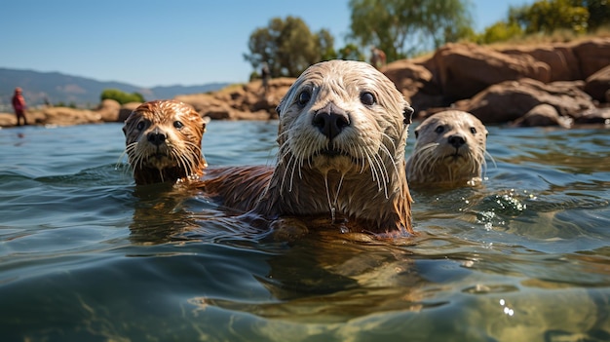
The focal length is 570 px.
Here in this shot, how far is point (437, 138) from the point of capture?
7.00 m

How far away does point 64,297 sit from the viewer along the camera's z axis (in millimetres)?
2576

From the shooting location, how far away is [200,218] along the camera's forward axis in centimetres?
461

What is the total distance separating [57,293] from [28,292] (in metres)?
0.13

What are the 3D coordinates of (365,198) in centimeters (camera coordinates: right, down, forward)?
(41, 18, 388)

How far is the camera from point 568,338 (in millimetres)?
2242

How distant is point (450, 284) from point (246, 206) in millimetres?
2373

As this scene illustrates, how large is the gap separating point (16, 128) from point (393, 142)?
81.6 feet

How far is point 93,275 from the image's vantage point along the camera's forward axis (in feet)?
9.47

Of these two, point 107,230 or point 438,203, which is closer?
point 107,230

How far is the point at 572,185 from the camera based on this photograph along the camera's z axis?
22.4ft

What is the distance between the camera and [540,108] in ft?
57.5

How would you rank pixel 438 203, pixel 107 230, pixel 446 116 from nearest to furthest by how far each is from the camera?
1. pixel 107 230
2. pixel 438 203
3. pixel 446 116

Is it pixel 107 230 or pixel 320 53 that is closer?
pixel 107 230

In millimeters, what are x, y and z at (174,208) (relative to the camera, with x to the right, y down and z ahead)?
(-1184, 337, 5227)

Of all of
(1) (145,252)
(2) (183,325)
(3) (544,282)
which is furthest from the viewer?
(1) (145,252)

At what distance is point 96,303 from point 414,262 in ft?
5.67

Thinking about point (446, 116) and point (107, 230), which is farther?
point (446, 116)

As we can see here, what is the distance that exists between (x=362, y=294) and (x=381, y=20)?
52.1m

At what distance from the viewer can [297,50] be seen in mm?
60969

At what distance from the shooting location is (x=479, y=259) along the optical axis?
11.1 ft

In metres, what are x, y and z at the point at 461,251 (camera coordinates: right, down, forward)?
(0.99, 0.51, 3.63)

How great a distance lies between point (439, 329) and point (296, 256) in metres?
1.26
